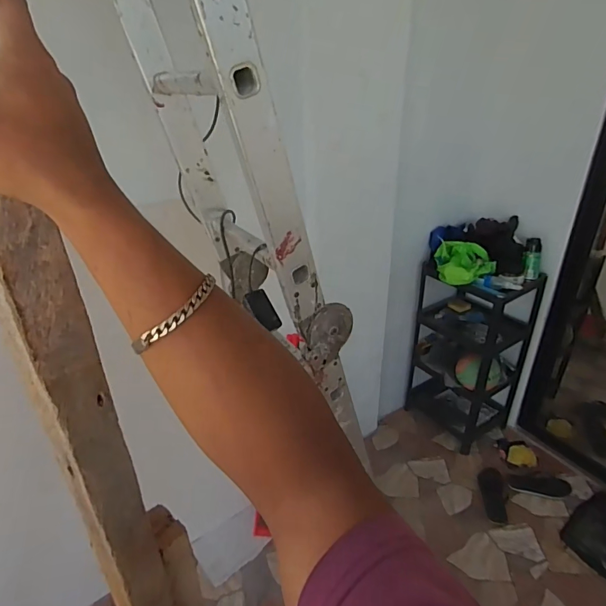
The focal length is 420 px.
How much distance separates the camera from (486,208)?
5.817 ft

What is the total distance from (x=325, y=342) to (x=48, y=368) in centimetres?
51.3

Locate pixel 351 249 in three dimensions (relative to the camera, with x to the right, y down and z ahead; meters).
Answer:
(0.183, -0.201, 1.565)

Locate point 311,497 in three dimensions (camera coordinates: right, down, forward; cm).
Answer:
(0.5, 11.2, 24.1)

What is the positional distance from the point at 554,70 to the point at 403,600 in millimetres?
1935

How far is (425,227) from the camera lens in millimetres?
1880

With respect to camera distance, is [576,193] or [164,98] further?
[576,193]

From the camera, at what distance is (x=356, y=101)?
1.332 meters

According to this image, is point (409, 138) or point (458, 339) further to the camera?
point (458, 339)

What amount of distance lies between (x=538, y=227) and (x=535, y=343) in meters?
0.518

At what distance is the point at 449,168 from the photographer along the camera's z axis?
1796 millimetres

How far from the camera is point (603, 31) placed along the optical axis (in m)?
1.351

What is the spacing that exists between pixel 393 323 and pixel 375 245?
0.568m

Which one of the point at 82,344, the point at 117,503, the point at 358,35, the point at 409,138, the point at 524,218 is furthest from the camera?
the point at 524,218

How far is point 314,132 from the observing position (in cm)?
131.9

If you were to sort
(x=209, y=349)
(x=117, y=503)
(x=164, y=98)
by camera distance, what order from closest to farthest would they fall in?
(x=209, y=349) → (x=117, y=503) → (x=164, y=98)

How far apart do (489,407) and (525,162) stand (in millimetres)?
1093

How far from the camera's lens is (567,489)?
165.1 cm

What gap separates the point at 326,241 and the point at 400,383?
36.23 inches

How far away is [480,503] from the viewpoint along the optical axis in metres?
1.633

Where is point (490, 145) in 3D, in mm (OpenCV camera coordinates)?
(774, -652, 1722)

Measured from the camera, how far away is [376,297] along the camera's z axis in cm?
167.0

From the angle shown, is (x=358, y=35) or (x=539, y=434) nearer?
(x=358, y=35)
